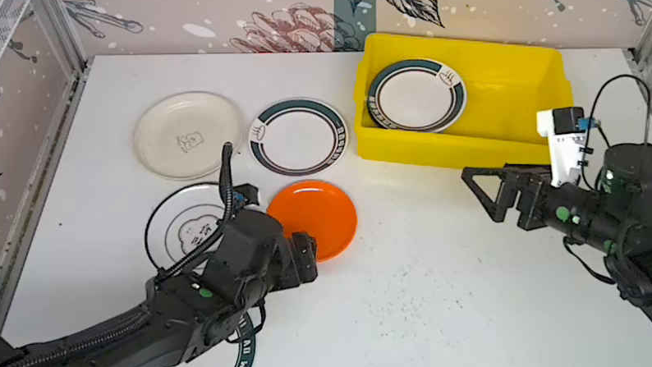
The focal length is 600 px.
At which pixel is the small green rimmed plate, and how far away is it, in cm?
(295, 137), 111.0 cm
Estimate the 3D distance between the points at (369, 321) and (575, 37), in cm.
75.5
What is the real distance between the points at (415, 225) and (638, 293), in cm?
45.6
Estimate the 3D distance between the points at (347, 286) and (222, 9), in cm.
61.1
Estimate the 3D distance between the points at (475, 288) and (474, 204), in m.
0.15
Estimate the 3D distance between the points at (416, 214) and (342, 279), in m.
0.17
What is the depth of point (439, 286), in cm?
92.4
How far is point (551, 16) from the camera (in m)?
1.23
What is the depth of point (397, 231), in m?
0.99
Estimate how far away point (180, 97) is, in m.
1.16
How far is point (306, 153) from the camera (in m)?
1.08
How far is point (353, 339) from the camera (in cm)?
87.7
